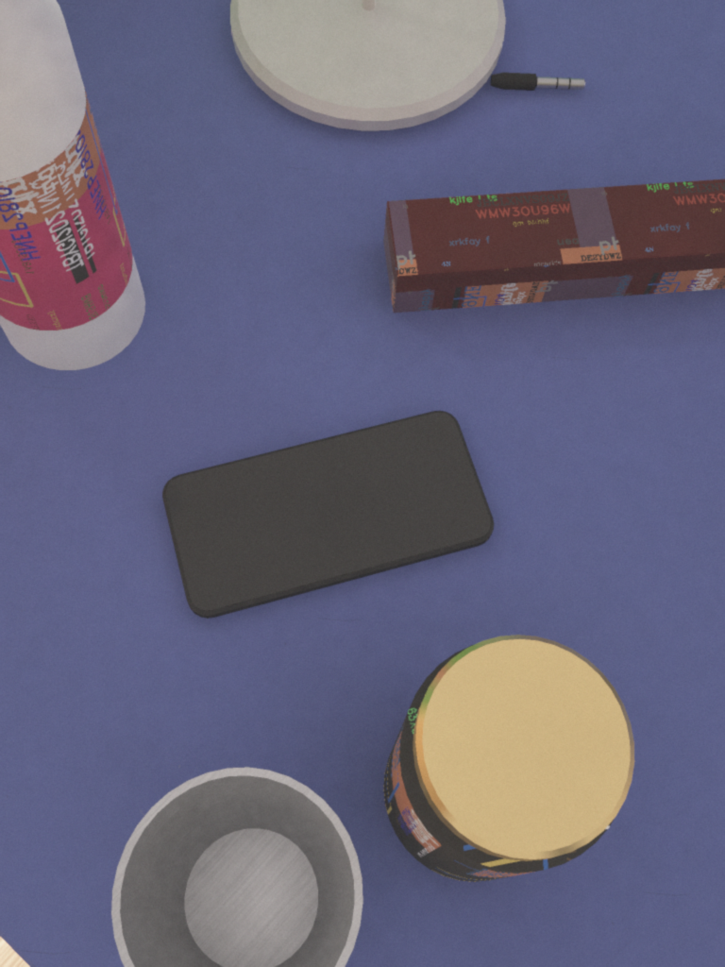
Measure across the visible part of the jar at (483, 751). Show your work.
Actual size: about 7.5 cm
Opposite edges: (405, 719), (619, 808)
Apparent size = sqrt((619 - 405)^2 + (808 - 719)^2) = 232 px
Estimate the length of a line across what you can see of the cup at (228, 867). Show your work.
Actual size: about 8.8 cm
Opposite edges: (117, 867), (359, 867)
Apparent size = 359 - 117 = 242 px
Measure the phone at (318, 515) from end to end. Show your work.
Actual size: about 15.3 cm
Opposite edges: (175, 551), (476, 476)
Apparent size = sqrt((476 - 175)^2 + (551 - 476)^2) = 310 px
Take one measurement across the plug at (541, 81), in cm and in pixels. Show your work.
Actual size: about 5.6 cm
Opposite edges: (491, 81), (584, 81)
Apparent size = 584 - 491 = 93 px
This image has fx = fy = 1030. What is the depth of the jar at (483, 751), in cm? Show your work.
Distance from the camera = focal length * actual size / apparent size = 1030 * 7.5 / 232 = 33.3 cm
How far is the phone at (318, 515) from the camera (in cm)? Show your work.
Distance from the camera = focal length * actual size / apparent size = 1030 * 15.3 / 310 = 50.8 cm
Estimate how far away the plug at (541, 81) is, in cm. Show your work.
Distance from the camera = focal length * actual size / apparent size = 1030 * 5.6 / 93 = 62.0 cm
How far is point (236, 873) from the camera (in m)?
0.445
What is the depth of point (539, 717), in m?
0.336
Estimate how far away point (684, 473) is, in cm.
52.9
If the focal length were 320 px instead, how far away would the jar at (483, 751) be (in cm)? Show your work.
Distance from the camera = focal length * actual size / apparent size = 320 * 7.5 / 232 = 10.3 cm
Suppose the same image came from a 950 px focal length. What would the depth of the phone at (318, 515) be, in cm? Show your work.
Distance from the camera = focal length * actual size / apparent size = 950 * 15.3 / 310 = 46.9 cm
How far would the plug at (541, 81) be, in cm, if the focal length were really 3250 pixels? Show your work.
Distance from the camera = focal length * actual size / apparent size = 3250 * 5.6 / 93 = 195.7 cm
